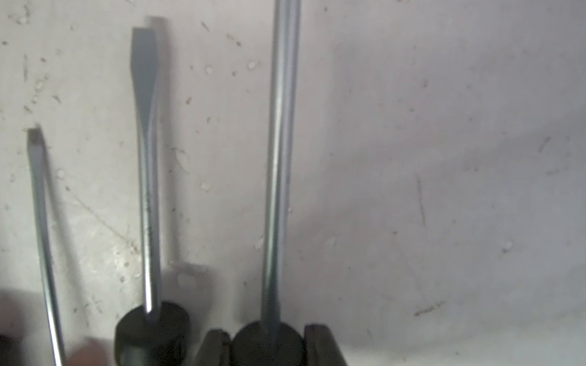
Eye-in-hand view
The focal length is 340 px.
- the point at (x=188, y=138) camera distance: 0.094 meters
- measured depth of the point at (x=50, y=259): 0.097 meters
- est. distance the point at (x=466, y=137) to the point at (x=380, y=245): 0.038 meters
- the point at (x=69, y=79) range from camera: 0.088 meters
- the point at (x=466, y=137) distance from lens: 0.099 meters
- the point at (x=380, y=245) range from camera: 0.106 meters
